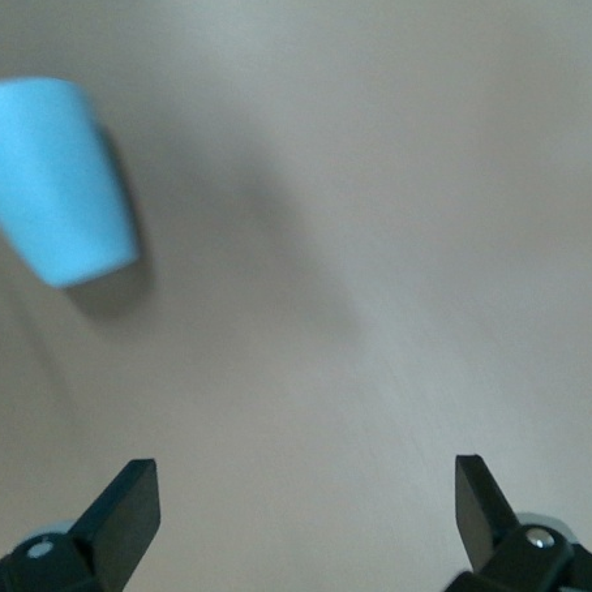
Operator: Measured only along the gripper's pointing direction, how far away from the fingertips is the light-blue cup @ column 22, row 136? I need it in inches. Answer in JSON.
Robot: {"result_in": 4.8}
Operator: Need to align with the light-blue cup: what's my horizontal and vertical correction? I need it in inches. Answer in JSON. Count right and down as positive.
Robot: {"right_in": -6.3, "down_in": -4.9}
